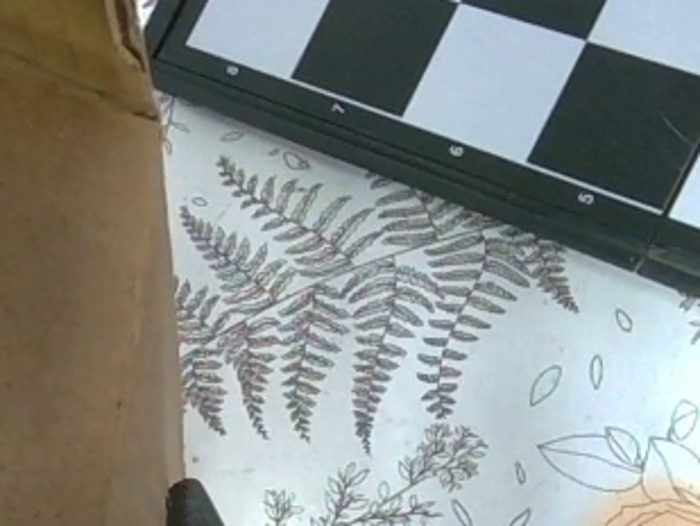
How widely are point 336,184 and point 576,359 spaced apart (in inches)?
3.36

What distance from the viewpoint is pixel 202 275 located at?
11.91 inches

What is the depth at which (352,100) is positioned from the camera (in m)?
0.286

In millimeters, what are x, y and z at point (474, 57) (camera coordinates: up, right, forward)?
(54, 31, 282)

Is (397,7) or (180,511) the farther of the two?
(397,7)

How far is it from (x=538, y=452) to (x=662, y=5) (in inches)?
4.67

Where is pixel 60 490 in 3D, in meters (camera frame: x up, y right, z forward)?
(-0.024, -0.031, 0.100)

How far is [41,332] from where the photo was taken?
108 millimetres

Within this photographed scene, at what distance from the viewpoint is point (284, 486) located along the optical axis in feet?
0.920

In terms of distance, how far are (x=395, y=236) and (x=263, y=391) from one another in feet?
0.193

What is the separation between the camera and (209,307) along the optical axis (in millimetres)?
299

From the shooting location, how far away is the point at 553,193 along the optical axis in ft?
0.881

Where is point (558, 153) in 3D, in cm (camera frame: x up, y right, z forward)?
(2.7, 5.2, 27.1)

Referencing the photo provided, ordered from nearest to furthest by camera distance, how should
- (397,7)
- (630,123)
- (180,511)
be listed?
(180,511)
(630,123)
(397,7)

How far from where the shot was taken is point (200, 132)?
0.316m

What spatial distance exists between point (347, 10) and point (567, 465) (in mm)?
140

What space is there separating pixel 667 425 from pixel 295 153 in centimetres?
13.0

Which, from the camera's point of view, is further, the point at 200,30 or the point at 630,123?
the point at 200,30

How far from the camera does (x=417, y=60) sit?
0.285 m

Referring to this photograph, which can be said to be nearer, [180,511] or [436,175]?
[180,511]

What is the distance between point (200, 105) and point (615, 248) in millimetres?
134

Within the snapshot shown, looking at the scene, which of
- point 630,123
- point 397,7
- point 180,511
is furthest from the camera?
point 397,7

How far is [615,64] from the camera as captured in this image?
274mm
